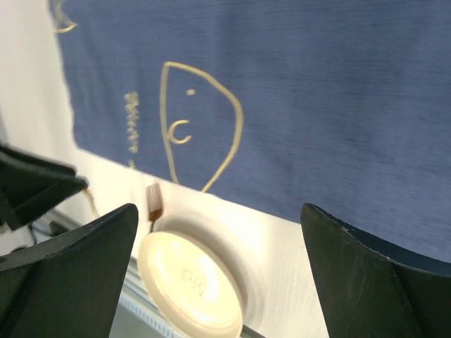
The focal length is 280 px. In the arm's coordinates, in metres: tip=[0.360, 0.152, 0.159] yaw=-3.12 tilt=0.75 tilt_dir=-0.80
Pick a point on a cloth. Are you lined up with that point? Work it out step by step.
Cloth: pixel (317, 100)
Spot straight below the gripper: (299, 149)
Gap right in the image ≈ 0.011 m
Gap up in the image ≈ 0.047 m
Image right, in the arm's axes = (cos(yaw), sin(yaw)) = (cos(-3.12), sin(-3.12)) = (-1.000, -0.022)
Image up, in the arm's axes = (-sin(yaw), cos(yaw)) = (0.022, -1.000)
Move = gap right · image right + gap up · image up = 0.011 · (-1.000, -0.022) + 0.047 · (0.022, -1.000) = (-0.010, -0.047) m
Target = tip + move = (0.360, 0.152) + (-0.010, -0.047) = (0.350, 0.105) m
Length of the move = √((-0.010)² + (-0.047)²) = 0.048 m
Lined up (within 0.02 m)? 0.048 ≥ 0.02, so no
